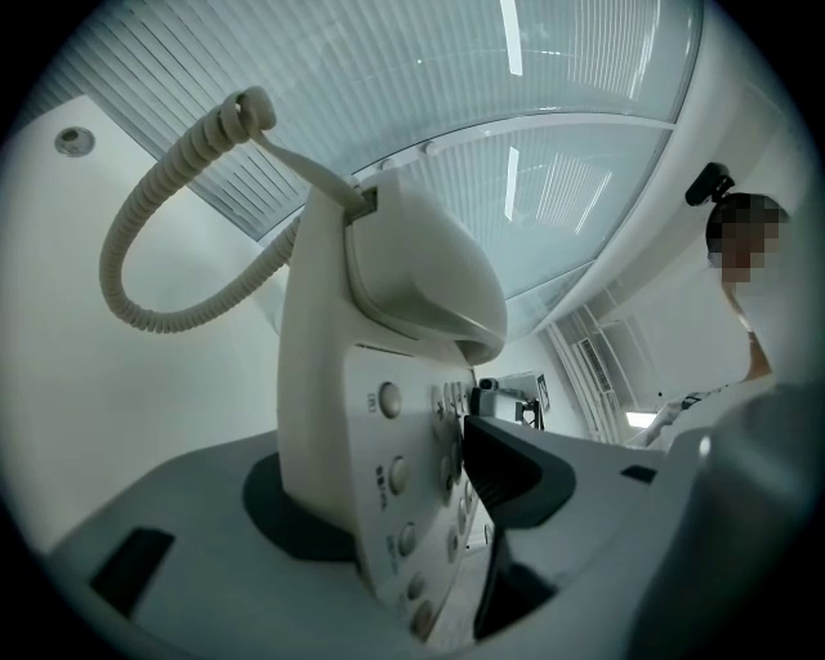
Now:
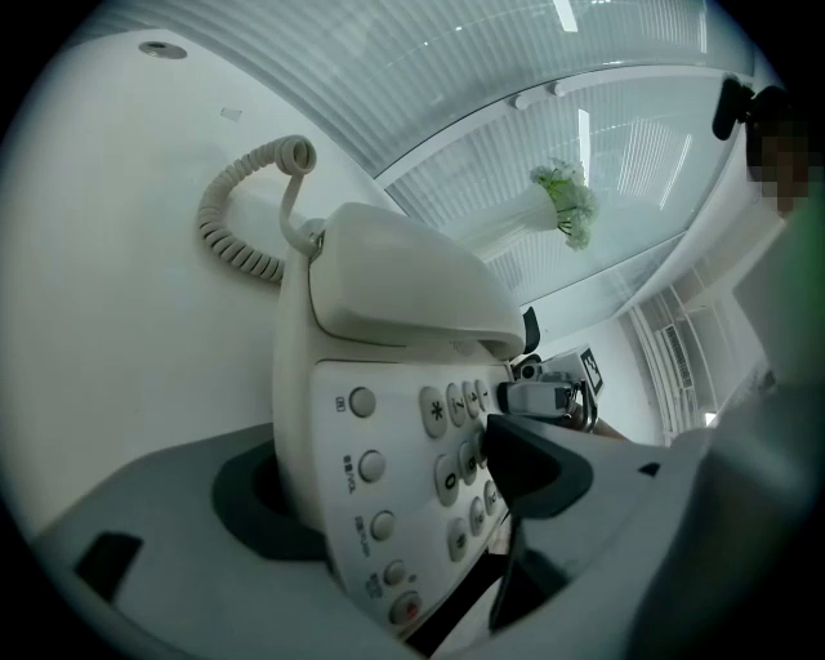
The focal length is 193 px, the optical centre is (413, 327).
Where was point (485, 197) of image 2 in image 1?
hidden
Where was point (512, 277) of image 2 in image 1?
hidden
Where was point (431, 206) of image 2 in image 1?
hidden
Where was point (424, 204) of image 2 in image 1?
hidden
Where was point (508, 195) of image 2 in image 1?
hidden
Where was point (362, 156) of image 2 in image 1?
[250, 218]
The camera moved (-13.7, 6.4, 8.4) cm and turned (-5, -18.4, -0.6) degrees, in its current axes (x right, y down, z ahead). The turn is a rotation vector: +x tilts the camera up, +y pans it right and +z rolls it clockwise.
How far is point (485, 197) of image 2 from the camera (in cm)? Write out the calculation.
Match in image 1: hidden, so can't triangulate
Depth by eye ≈ 44.0 cm
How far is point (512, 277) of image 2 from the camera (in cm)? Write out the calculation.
Match in image 1: hidden, so can't triangulate
Depth by eye ≈ 81.4 cm
